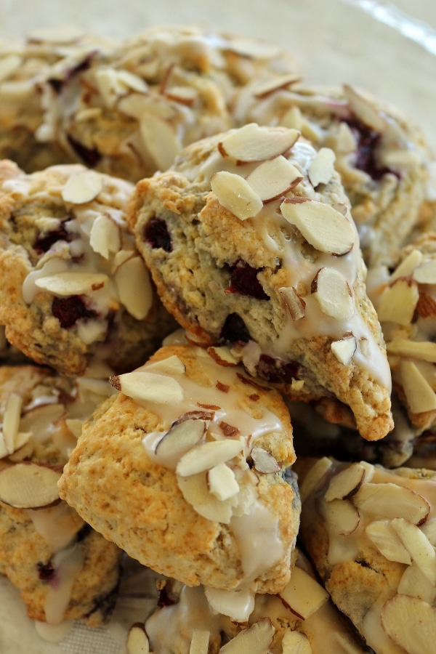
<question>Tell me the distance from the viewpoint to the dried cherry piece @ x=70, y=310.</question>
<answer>22.1 cm</answer>
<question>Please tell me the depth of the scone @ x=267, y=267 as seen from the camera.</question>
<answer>20.3 cm</answer>
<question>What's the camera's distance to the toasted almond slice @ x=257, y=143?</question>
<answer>21.8 cm</answer>
